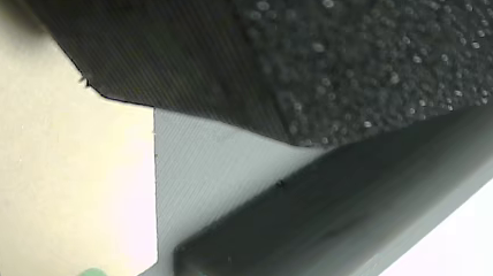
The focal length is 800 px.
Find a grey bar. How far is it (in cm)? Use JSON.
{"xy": [279, 263], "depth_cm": 12.1}
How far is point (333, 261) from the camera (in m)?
0.12
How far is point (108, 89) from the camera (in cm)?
7.2
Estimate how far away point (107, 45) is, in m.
0.06
